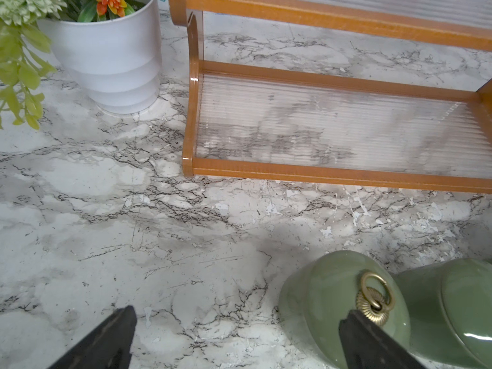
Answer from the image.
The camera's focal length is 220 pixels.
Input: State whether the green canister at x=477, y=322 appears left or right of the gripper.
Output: From what I can see, right.
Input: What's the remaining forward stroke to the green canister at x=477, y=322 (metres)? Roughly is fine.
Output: About 0.04 m along the axis.
